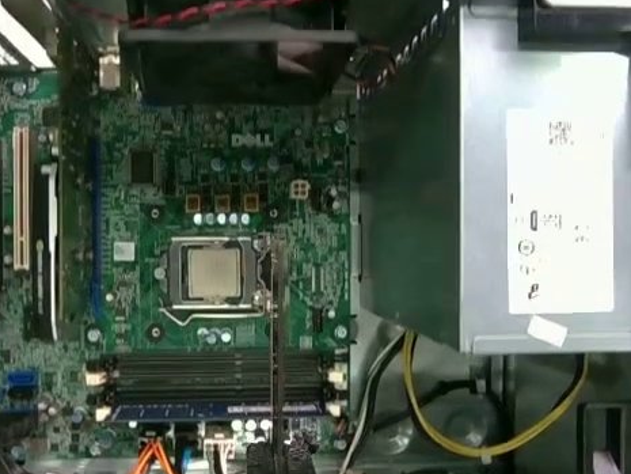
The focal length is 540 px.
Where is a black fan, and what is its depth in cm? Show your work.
Location: (272, 44)
Opposite edges: (120, 38), (354, 38)
Apparent span = 354 - 120 = 234 px
Real span ≈ 8.8 cm
Depth = focal length × real span / apparent span = 540 × 8.8 / 234 = 20.3 cm
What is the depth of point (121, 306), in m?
0.342
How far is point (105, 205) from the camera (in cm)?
34.1
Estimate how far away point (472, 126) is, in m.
0.207
